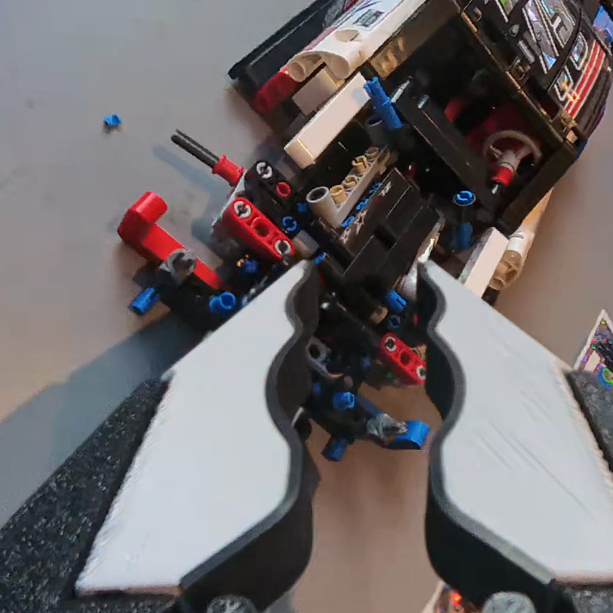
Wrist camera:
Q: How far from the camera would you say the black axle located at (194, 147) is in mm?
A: Approximately 172 mm.
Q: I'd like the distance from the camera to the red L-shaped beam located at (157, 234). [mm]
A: Approximately 168 mm.
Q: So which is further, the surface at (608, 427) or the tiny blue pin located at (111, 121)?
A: The tiny blue pin located at (111, 121).
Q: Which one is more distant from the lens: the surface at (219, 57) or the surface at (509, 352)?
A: The surface at (219, 57).
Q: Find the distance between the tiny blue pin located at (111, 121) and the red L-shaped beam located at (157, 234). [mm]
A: Approximately 40 mm.
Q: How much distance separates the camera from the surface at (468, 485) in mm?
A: Approximately 72 mm.
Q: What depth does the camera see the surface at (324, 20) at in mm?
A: Approximately 221 mm.
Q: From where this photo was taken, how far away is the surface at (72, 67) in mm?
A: Approximately 178 mm.
